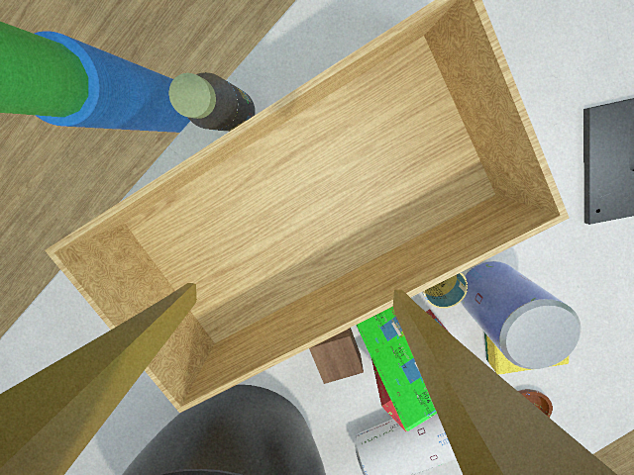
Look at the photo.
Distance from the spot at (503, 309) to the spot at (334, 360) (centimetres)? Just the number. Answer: 19.6
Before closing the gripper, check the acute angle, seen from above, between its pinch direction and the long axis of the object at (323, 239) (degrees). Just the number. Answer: 32
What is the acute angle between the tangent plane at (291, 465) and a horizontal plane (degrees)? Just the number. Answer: 83
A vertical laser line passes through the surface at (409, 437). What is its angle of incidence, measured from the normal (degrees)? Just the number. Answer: 57
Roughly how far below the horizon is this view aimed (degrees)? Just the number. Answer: 74
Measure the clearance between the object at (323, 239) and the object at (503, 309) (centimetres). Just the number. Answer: 6.3
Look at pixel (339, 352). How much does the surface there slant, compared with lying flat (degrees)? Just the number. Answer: 0
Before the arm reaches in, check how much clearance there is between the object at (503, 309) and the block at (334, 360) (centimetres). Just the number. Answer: 14.0
